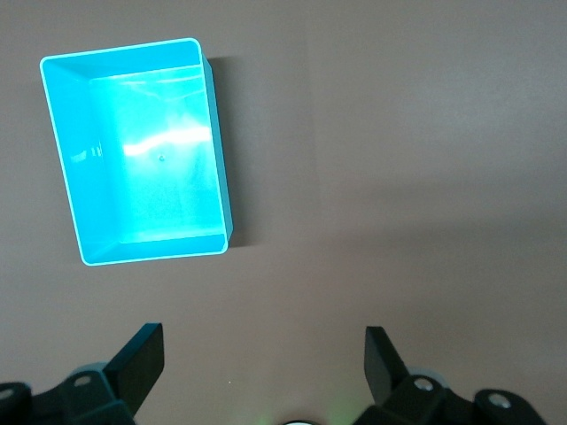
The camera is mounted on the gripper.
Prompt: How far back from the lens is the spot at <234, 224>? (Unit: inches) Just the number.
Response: 25.0

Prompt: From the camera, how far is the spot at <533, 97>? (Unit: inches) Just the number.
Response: 22.9

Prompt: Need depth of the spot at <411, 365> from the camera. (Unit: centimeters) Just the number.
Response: 67.4

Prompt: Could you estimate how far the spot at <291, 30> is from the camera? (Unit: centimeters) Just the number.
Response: 57.4

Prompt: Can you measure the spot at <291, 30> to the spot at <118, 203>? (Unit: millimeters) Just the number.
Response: 435

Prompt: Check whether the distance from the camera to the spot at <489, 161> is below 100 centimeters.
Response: Yes

